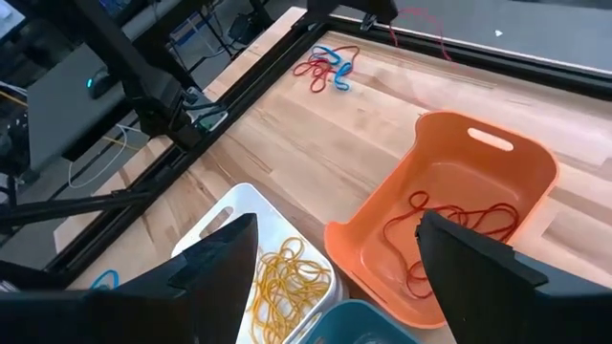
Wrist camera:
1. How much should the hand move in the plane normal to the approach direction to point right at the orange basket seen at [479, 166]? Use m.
0.183 m to the right, 0.065 m down
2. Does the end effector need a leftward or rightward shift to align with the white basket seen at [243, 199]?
Left
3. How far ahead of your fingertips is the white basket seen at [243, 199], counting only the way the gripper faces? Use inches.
Around 11.0 in
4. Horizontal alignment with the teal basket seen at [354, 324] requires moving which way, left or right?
Right
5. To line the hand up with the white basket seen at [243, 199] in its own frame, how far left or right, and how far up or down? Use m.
0.103 m to the left, 0.123 m down
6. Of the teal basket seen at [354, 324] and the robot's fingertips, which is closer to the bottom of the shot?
The teal basket seen at [354, 324]
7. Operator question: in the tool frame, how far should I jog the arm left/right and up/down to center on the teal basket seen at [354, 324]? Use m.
0.029 m to the right, 0.189 m down
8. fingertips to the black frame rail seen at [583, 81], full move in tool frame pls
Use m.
0.306 m to the right, 0.028 m up, 0.281 m forward
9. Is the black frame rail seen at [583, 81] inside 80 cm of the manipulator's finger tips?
Yes
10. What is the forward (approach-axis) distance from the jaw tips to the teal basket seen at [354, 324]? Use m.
Around 0.135 m
